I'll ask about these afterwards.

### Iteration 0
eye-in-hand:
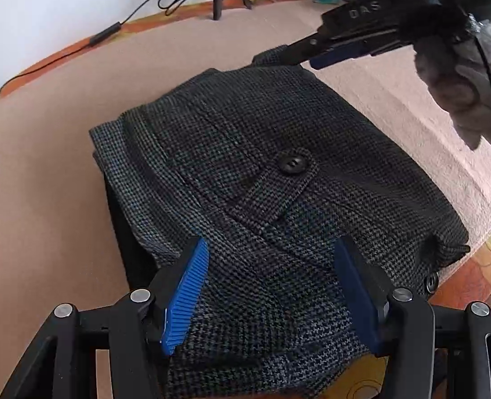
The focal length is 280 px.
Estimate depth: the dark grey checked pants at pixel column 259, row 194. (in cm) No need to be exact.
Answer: About 16cm
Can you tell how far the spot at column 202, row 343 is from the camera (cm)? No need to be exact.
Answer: About 11cm
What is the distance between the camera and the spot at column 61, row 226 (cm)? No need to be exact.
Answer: About 21cm
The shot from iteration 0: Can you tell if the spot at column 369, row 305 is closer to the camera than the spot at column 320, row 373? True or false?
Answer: True

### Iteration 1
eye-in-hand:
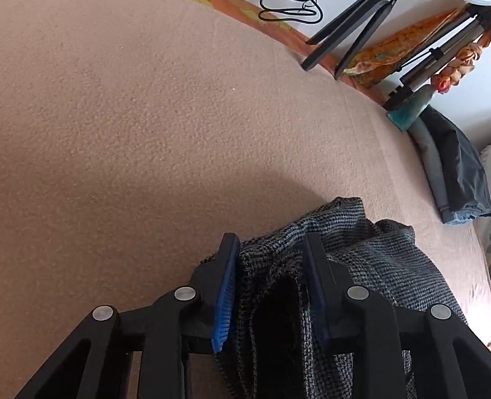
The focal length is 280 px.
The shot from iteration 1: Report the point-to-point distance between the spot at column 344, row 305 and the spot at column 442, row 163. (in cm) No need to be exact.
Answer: About 49cm
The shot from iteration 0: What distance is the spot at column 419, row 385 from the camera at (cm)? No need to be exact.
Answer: About 4cm
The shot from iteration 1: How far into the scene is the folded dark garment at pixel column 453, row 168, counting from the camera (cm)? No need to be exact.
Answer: About 40cm
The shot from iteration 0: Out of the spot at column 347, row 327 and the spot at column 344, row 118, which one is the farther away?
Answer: The spot at column 344, row 118
